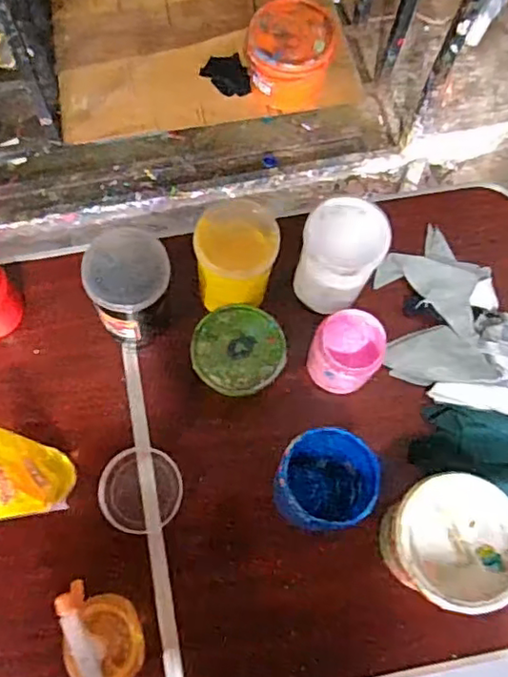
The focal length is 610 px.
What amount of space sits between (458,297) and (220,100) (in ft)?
3.574

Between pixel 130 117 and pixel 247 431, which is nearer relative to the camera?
pixel 247 431

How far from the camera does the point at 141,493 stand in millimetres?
747

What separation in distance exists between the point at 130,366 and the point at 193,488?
17.7 cm

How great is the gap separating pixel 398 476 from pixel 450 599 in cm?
21.6

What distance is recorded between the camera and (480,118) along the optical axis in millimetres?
1649

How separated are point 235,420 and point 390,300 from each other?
0.874 ft

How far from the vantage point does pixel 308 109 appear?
5.405 feet

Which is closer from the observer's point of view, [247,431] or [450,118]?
[247,431]

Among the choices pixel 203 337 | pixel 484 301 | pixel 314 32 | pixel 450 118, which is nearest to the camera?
pixel 203 337

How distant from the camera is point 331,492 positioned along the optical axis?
0.617 metres

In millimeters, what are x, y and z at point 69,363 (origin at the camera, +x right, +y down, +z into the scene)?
(-249, 34, 808)

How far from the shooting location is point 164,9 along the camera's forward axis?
1.802 meters

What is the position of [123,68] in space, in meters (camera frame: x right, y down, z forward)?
(-0.373, -0.772, 1.690)

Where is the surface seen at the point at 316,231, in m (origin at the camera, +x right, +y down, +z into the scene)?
(0.076, -0.131, 0.746)

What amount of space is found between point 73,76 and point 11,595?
56.61 inches

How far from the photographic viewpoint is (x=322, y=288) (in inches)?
29.69

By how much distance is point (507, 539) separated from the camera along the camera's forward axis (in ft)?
2.073

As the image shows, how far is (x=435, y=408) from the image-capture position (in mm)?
803

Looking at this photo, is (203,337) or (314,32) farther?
(314,32)

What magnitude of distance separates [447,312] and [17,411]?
1.896ft

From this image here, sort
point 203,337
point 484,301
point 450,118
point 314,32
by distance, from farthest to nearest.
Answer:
1. point 450,118
2. point 314,32
3. point 484,301
4. point 203,337

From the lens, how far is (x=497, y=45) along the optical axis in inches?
67.21
